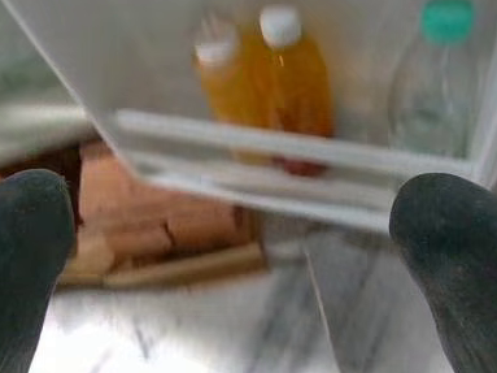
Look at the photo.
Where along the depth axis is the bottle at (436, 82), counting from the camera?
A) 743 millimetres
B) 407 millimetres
B
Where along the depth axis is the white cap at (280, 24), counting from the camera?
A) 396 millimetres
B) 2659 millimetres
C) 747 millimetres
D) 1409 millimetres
A
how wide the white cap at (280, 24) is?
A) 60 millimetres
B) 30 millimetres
B
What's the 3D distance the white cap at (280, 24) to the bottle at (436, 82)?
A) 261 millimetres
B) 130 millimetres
B
